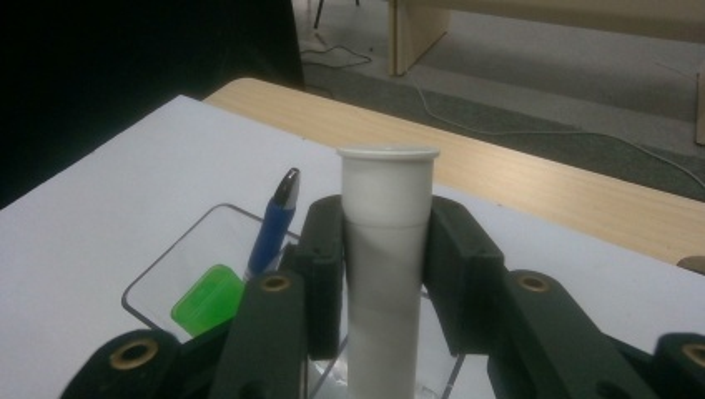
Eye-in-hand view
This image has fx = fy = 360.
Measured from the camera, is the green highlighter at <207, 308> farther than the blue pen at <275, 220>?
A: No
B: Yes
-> A
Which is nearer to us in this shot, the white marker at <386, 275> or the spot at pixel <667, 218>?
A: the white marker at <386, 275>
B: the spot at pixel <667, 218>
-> A
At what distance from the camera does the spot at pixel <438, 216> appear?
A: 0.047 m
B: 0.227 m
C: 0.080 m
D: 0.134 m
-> C
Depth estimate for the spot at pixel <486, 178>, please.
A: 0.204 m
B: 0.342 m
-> B
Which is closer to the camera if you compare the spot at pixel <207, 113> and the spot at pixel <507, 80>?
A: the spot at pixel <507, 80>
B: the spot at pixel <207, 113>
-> B
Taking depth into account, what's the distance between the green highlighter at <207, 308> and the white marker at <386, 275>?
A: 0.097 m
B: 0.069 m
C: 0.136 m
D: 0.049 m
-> B
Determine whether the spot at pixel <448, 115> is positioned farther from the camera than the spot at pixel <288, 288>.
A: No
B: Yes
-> B
